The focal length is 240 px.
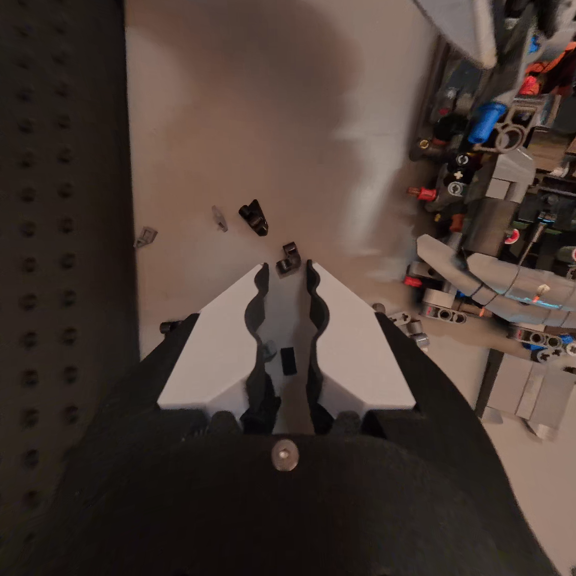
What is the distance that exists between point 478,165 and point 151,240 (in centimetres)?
19.6

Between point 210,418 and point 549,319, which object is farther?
point 549,319

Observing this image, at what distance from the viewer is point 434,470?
0.156ft

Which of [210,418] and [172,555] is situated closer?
[172,555]

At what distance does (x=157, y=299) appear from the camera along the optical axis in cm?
15.9

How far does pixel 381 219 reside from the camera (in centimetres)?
15.6

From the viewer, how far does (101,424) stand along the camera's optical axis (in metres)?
0.058

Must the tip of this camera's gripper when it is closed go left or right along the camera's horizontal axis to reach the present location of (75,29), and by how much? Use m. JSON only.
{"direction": "left", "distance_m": 0.136}

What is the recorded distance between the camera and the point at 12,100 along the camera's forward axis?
150 mm

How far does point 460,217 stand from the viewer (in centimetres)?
12.4

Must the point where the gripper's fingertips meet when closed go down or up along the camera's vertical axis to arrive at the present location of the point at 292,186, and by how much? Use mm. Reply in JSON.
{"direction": "up", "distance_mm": 52}

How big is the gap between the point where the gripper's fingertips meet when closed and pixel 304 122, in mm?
98

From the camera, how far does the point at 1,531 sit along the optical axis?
0.428 feet

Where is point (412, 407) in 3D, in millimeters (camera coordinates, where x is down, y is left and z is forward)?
(31, -32, 63)

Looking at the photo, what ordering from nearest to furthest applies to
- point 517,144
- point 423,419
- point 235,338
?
point 423,419 < point 235,338 < point 517,144

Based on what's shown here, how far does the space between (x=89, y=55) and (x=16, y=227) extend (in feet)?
0.387

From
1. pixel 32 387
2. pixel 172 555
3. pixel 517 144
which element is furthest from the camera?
pixel 32 387

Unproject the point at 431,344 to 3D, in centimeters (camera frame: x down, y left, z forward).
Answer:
(3.5, -8.8, 14.8)

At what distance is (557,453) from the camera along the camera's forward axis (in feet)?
0.460

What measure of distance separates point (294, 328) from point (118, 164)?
15.6 cm

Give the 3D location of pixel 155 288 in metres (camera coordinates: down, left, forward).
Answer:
(0.000, 0.087, 0.159)

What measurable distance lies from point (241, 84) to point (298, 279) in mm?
142

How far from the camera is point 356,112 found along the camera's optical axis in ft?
0.531

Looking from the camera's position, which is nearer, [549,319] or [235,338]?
[235,338]

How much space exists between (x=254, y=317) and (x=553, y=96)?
16.8 centimetres

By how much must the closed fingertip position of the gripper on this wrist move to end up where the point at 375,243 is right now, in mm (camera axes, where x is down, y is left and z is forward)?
(-14, -56, 2)

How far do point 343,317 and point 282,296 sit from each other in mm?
68
